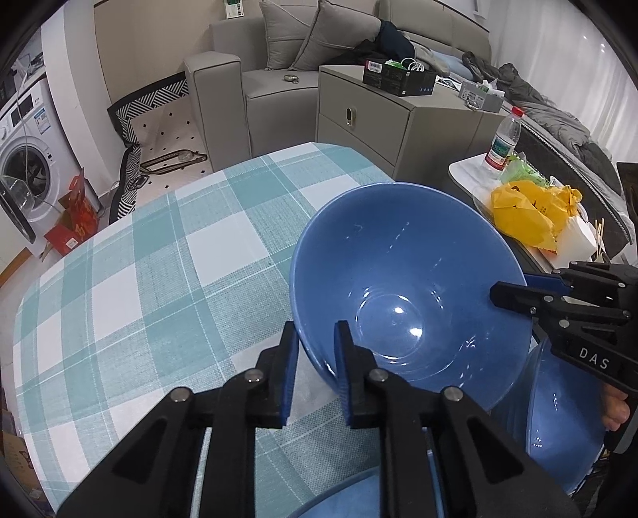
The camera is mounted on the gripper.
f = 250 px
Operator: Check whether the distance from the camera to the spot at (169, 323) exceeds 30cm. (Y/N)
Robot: N
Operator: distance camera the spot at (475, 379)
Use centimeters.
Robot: 12.6cm
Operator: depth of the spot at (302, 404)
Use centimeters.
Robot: 17.0cm
